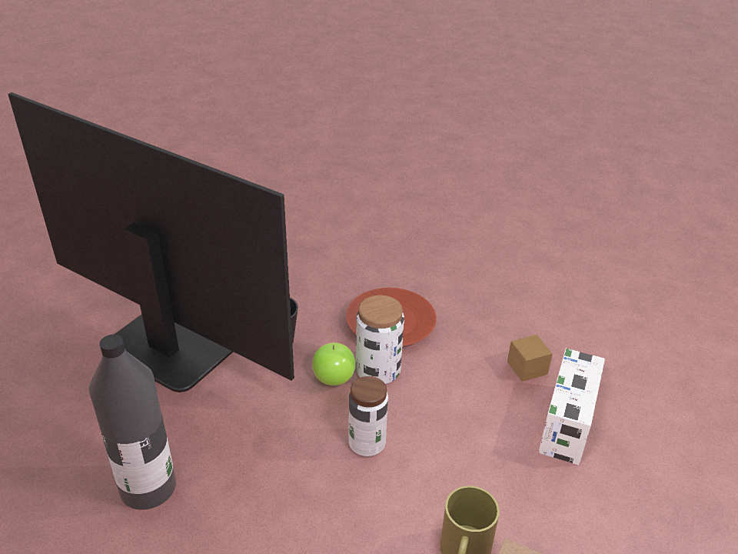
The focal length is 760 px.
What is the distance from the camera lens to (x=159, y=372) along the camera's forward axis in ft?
4.55

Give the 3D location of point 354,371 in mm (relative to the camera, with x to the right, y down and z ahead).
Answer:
(-27, 171, 1372)

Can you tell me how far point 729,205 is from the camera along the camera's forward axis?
1908 mm

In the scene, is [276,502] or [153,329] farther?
[153,329]

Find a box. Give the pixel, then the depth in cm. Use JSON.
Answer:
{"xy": [572, 406], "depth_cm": 122.3}

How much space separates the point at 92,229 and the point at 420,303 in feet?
2.13

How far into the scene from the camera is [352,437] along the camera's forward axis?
4.071 feet

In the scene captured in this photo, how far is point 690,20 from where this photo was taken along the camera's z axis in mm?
2997

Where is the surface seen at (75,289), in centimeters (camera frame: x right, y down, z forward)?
(-61.6, 2.7, 158.8)

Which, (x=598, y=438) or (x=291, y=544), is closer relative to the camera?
(x=291, y=544)

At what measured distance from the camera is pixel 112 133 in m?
1.20

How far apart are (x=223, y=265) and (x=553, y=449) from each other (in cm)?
62.1

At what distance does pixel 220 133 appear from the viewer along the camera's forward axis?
2156 mm

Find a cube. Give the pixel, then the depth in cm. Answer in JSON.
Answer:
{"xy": [529, 358], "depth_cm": 137.2}

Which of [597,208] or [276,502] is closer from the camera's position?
[276,502]

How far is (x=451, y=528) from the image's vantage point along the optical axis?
3.475 ft

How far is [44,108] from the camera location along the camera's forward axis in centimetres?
126.6

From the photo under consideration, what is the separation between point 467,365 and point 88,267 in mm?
753

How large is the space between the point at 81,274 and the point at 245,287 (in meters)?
0.47
